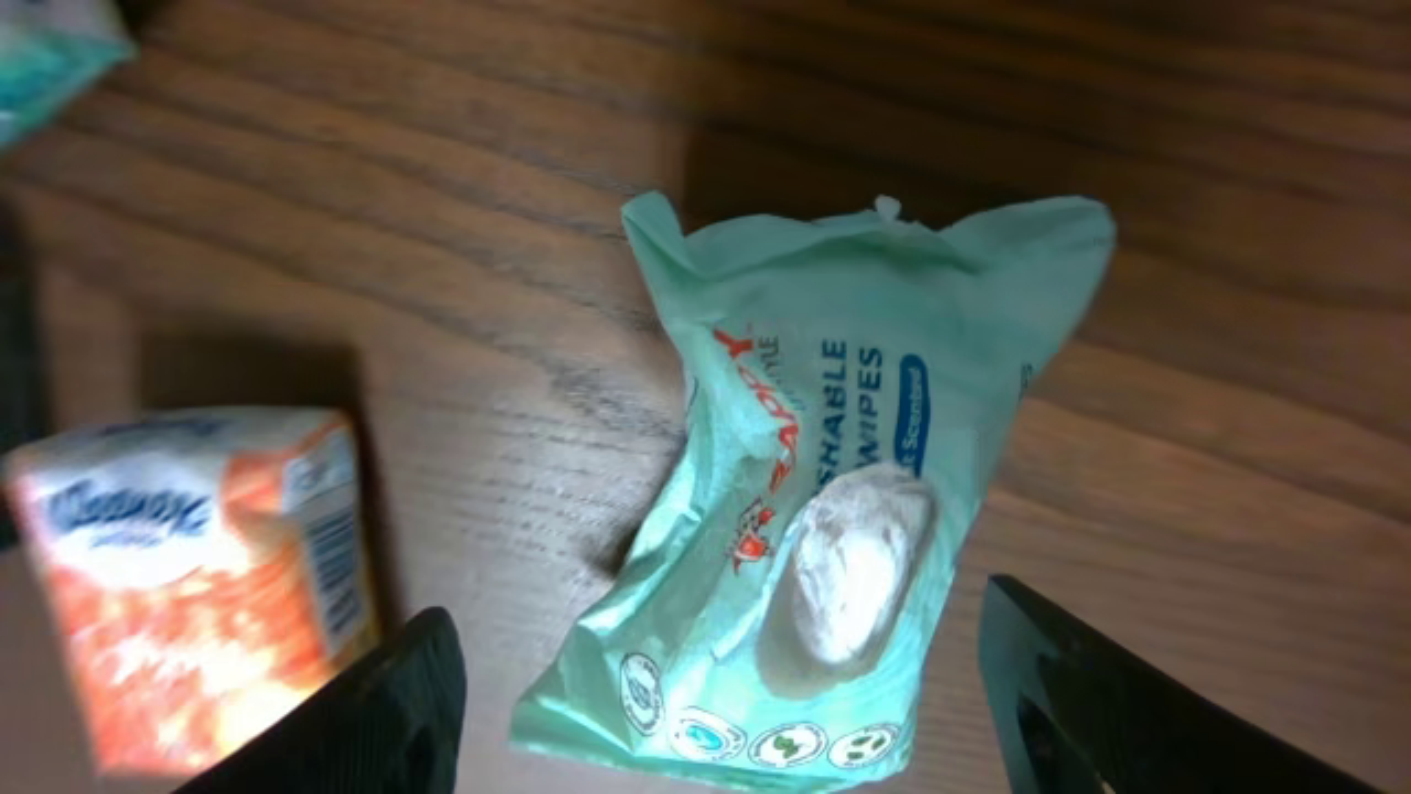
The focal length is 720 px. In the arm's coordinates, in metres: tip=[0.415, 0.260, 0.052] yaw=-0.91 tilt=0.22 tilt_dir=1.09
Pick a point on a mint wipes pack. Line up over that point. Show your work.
Mint wipes pack: pixel (869, 329)
Where the gripper would land: (712, 575)
Offset right in the image: about 0.023 m
Offset up in the image: about 0.041 m
Image right, in the arm's axes = (cos(yaw), sin(yaw)) = (cos(-0.91), sin(-0.91)) = (0.614, -0.790)
Image up, in the arm's axes = (-sin(yaw), cos(yaw)) = (0.790, 0.614)
Move = offset right * image right + offset up * image up = 0.023 * (0.614, -0.790) + 0.041 * (0.790, 0.614) = (0.047, 0.007) m
New position = tip + move = (0.415, 0.260) + (0.047, 0.007) = (0.462, 0.267) m
Length of the move = sqrt(0.047^2 + 0.007^2) = 0.048 m
Lined up to begin with (within 0.02 m)? 0.048 >= 0.02, so no
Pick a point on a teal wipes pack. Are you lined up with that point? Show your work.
Teal wipes pack: pixel (51, 43)
Where the gripper would land: (712, 575)
Offset right in the image: about -0.107 m
Offset up in the image: about 0.083 m
Image right, in the arm's axes = (cos(yaw), sin(yaw)) = (cos(-0.91), sin(-0.91)) = (0.614, -0.790)
Image up, in the arm's axes = (-sin(yaw), cos(yaw)) = (0.790, 0.614)
Move = offset right * image right + offset up * image up = -0.107 * (0.614, -0.790) + 0.083 * (0.790, 0.614) = (0.000, 0.135) m
New position = tip + move = (0.415, 0.260) + (0.000, 0.135) = (0.415, 0.395) m
Length of the move = sqrt(0.000^2 + 0.135^2) = 0.135 m
Lined up (within 0.02 m)? 0.135 >= 0.02, so no
